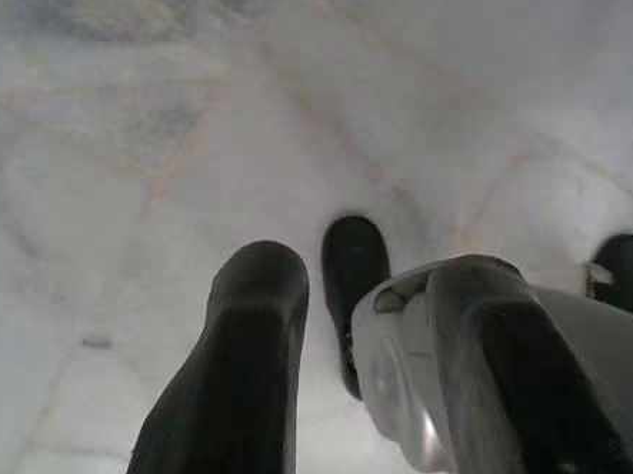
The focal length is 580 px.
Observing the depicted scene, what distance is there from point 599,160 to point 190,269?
0.448 metres

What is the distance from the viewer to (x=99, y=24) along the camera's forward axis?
59.2 centimetres

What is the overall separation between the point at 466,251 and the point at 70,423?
0.469 metres

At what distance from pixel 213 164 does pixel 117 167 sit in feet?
0.330

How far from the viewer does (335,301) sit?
0.599m

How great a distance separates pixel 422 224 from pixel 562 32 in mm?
245

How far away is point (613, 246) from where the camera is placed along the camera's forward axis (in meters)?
0.602

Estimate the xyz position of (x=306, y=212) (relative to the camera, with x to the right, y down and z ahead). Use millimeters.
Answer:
(-10, -26, 605)

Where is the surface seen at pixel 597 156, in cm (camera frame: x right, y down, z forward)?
(29.7, -8.5, 59.7)

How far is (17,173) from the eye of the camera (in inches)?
23.90

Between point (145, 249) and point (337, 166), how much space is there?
0.728 ft

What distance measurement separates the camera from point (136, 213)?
0.607 metres

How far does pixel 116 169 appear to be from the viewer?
0.604 metres

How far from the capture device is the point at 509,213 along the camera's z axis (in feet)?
1.978

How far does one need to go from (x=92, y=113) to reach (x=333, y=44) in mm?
260

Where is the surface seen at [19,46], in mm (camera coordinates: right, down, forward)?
(-307, -197, 596)

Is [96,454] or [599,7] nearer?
[599,7]

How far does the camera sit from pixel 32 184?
23.93 inches

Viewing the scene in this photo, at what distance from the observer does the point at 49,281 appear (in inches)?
24.24
